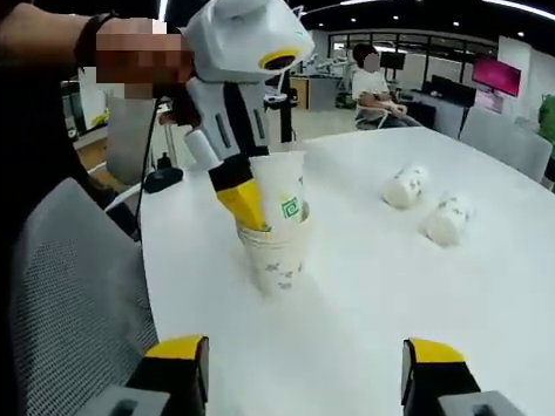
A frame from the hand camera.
The depth of the spot at (400,80) is 446 cm.
The depth of the spot at (415,174) is 40 cm.
The depth of the spot at (361,49) is 167 cm.
The depth of the spot at (503,326) is 18 cm.
The depth of the spot at (130,135) is 107 cm.
The depth of the spot at (475,286) is 25 cm.
The camera's distance to the spot at (386,243) comes out to 34 cm.
Taking depth into account, the spot at (503,326) and the spot at (361,49) are 215 cm apart.
